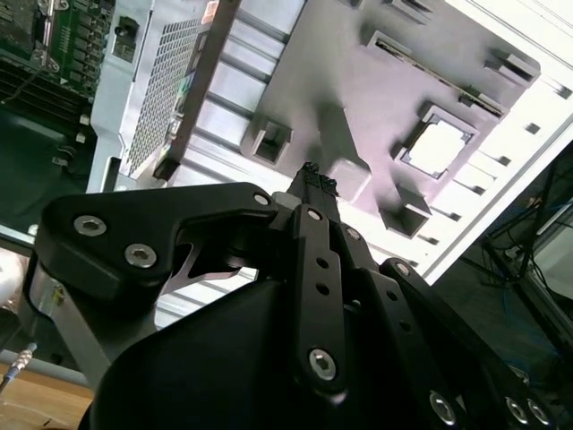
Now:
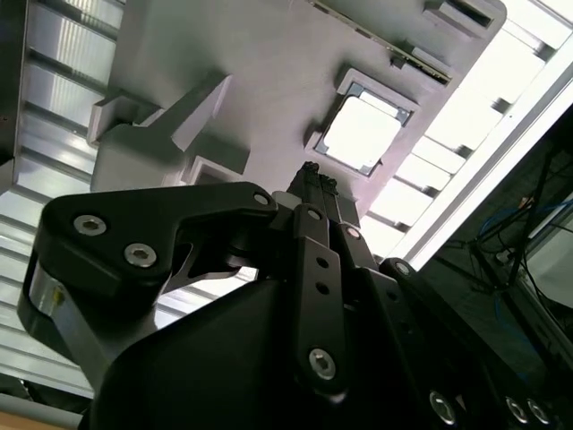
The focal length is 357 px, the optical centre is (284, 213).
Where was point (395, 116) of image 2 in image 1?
[460, 137]
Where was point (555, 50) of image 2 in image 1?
[571, 92]
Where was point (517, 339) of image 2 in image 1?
[524, 332]
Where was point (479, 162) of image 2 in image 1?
[515, 169]
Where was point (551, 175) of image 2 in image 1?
[556, 177]
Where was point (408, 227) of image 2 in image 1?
[459, 217]
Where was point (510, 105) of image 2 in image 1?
[539, 128]
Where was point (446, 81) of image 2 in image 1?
[499, 115]
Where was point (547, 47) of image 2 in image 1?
[566, 89]
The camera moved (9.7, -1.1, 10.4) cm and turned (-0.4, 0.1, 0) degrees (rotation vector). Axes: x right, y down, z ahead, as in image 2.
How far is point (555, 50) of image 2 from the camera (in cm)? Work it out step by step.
Match in image 1: (571, 92)
Lens distortion: small
With the camera's turn undone = (571, 92) rotated by (0.4, -0.1, 0) degrees = (571, 89)
Shift in y = 89 - 50 = 39 px
Pixels from centre = 89 - 213 = -124 px
Depth = (focal length * move down - pixels from centre * move ahead) / shift = (357 * (-1.1) - (-124) * 10.4) / 39 = (-392.7 - (-1289.6)) / 39 = 896.9 / 39 = 23.0 cm
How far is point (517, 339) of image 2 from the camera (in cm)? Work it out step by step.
Match in image 1: (524, 332)
Lens distortion: small
With the camera's turn undone = (524, 332) rotated by (0.4, -0.1, 0) degrees = (523, 329)
Shift in y = 329 - 339 = -10 px
Pixels from centre = 329 - 213 = 116 px
Depth = (focal length * move down - pixels from centre * move ahead) / shift = (357 * (-1.1) - 116 * 10.4) / (-10) = (-392.7 - 1206.4) / (-10) = -1599.1 / (-10) = 159.9 cm
